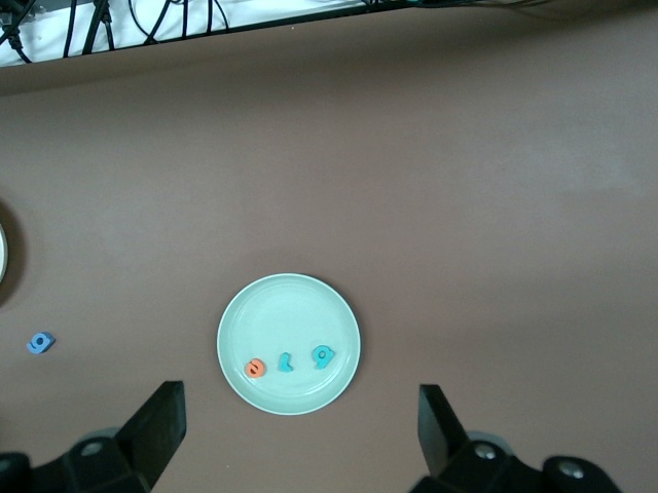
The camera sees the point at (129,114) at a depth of 57.0 centimeters.
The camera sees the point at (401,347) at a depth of 57.0 centimeters.
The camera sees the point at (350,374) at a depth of 55.2 centimeters.
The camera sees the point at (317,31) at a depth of 56.0 centimeters.
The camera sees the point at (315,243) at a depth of 56.8 centimeters.
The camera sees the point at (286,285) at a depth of 56.2 centimeters.
